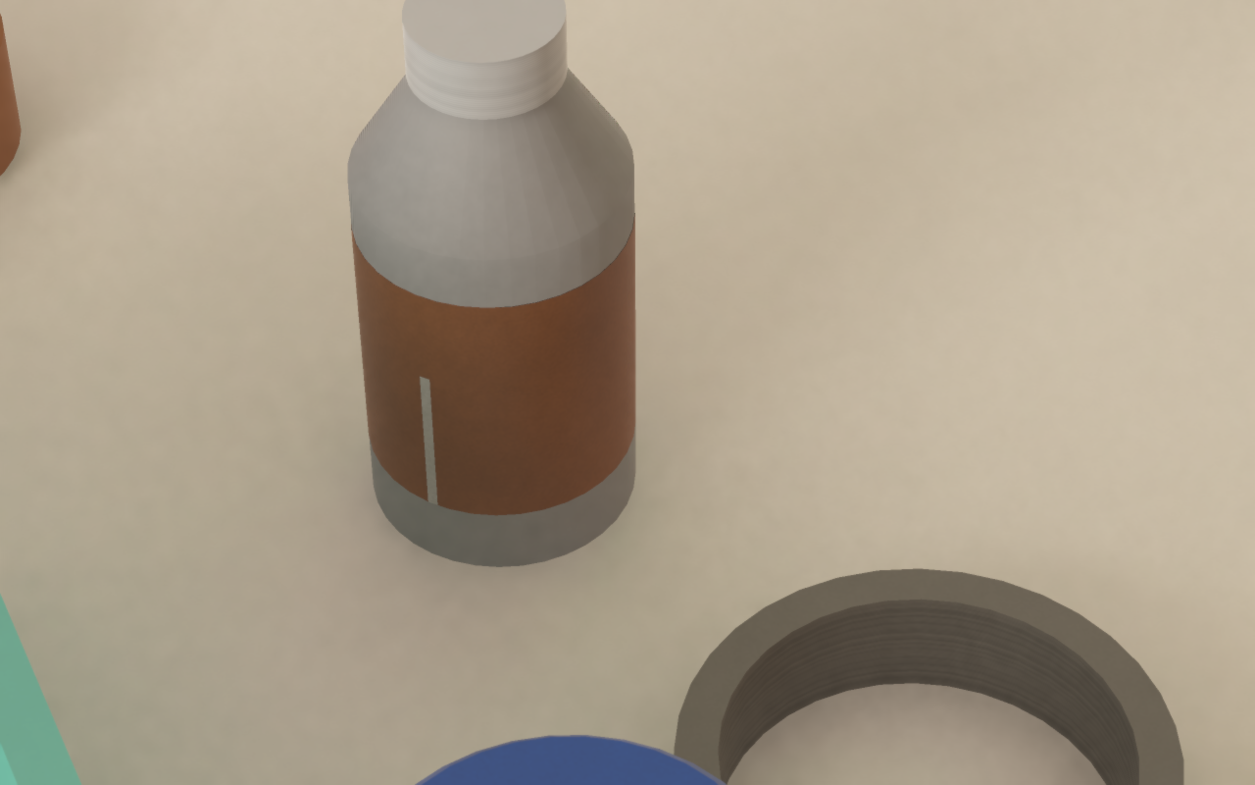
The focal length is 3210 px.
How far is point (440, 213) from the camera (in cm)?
59.0
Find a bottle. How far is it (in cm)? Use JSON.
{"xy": [495, 288], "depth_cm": 59.5}
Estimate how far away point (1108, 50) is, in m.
0.768
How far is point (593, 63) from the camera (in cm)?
76.6
